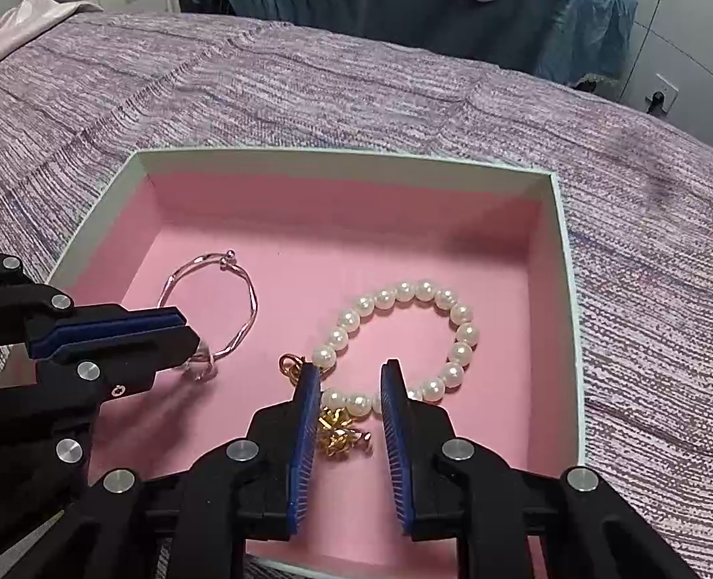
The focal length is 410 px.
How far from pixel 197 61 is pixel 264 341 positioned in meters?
0.282

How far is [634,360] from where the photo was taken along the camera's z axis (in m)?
0.149

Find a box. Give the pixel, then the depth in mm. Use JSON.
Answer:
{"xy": [559, 248], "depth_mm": 130}

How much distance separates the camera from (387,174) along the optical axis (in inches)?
6.50

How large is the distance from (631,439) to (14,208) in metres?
0.378

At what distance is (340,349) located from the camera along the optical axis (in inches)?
6.43

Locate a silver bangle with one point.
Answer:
(213, 304)

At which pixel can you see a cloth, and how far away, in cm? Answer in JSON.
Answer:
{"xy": [687, 299], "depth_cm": 16.0}

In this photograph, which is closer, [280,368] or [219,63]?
[280,368]

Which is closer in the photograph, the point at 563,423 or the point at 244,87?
the point at 563,423

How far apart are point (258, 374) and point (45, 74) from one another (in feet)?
1.487

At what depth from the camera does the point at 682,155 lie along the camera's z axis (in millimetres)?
220

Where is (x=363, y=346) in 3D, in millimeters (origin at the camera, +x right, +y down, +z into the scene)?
(3, 23, 166)

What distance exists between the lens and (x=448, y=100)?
0.861ft

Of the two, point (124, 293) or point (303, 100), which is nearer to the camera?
point (124, 293)

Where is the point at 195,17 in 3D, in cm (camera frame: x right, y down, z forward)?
(-19.1, -31.8, 37.9)

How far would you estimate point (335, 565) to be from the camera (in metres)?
0.115

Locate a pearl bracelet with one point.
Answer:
[419,332]

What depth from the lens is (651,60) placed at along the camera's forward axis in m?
0.810

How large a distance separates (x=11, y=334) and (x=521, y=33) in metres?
0.788

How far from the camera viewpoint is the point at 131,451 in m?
0.144
